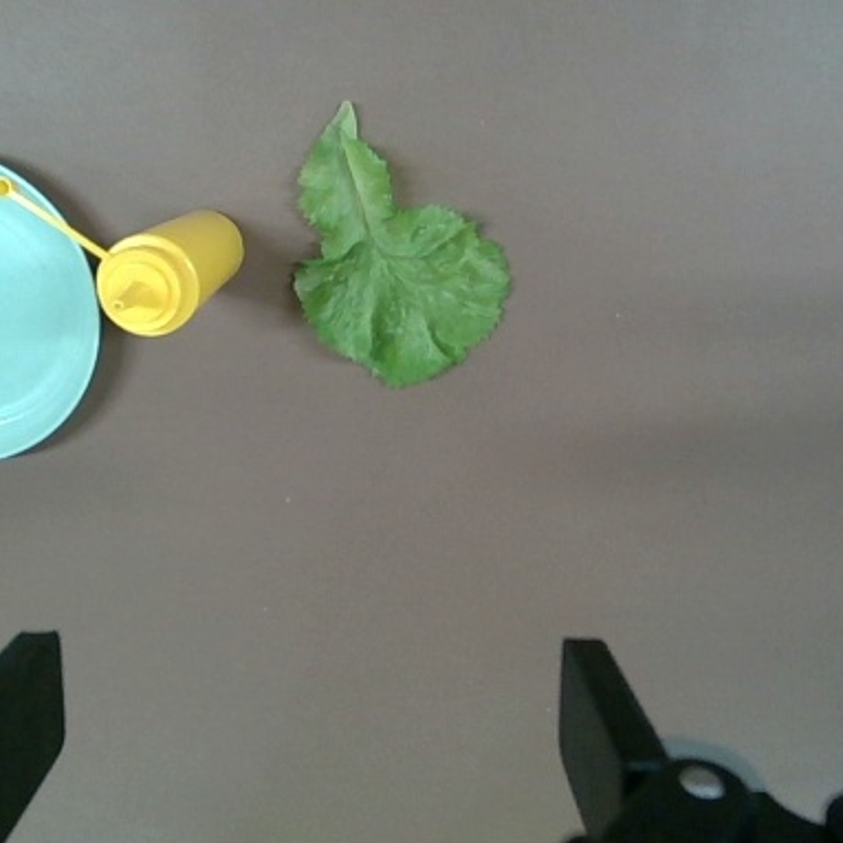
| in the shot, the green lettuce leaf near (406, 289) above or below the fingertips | above |
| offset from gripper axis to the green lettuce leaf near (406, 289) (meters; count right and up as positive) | (+0.033, +0.053) |
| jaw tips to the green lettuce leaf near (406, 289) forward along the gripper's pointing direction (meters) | 0.362 |
